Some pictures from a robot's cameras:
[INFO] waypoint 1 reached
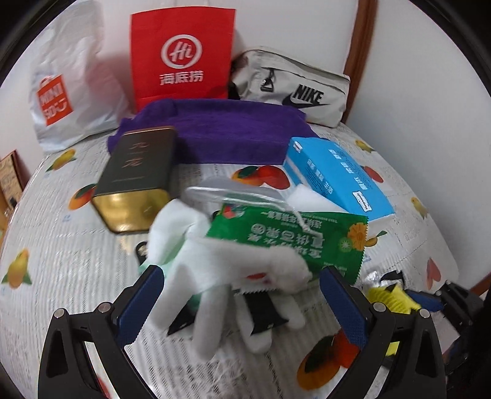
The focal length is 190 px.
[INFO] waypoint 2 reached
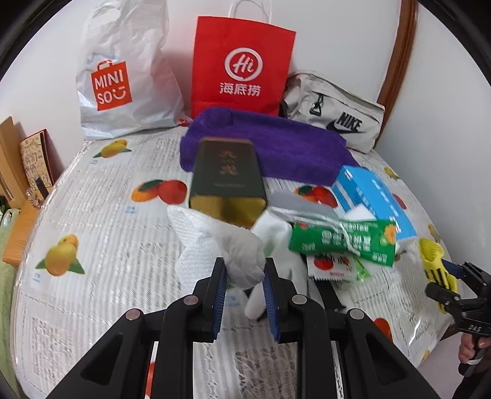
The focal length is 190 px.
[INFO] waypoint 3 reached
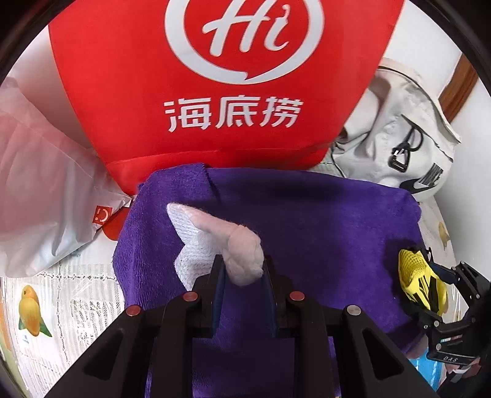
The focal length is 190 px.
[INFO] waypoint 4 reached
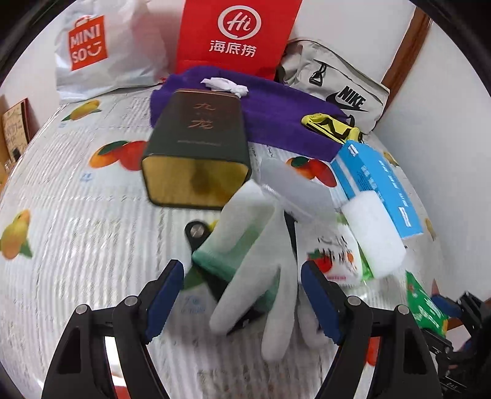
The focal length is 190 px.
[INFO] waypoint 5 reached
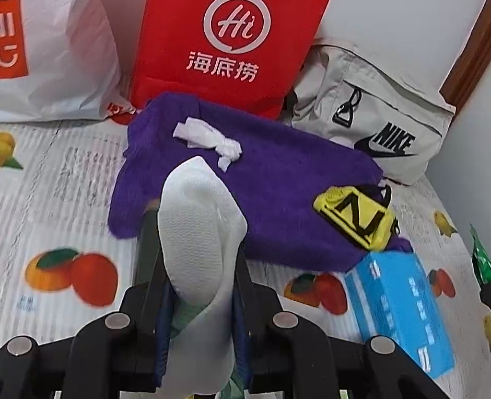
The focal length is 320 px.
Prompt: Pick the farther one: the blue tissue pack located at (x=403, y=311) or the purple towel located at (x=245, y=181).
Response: the purple towel

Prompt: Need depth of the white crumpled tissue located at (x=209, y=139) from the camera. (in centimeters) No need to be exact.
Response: approximately 40 cm

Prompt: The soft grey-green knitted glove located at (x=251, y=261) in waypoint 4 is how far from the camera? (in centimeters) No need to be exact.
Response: approximately 12 cm

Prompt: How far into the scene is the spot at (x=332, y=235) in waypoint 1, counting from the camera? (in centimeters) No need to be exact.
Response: approximately 12 cm

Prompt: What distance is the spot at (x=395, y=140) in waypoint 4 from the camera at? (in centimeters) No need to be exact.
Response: approximately 51 cm

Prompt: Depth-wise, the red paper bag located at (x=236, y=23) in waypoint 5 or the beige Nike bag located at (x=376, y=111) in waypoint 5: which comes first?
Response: the red paper bag

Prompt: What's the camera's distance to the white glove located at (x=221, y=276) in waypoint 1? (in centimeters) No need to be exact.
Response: approximately 12 cm

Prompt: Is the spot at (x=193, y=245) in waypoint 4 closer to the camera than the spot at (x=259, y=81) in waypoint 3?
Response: no

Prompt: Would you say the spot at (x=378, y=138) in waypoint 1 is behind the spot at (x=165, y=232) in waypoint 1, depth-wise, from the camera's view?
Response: yes

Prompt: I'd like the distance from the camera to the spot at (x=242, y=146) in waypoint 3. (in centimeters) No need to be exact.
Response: approximately 15 cm

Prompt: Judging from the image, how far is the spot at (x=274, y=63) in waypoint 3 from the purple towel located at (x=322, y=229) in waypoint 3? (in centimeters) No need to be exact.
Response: approximately 16 cm

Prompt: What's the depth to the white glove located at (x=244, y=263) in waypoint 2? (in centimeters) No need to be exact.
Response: approximately 10 cm

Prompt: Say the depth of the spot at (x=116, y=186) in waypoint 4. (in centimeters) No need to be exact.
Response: approximately 15 cm

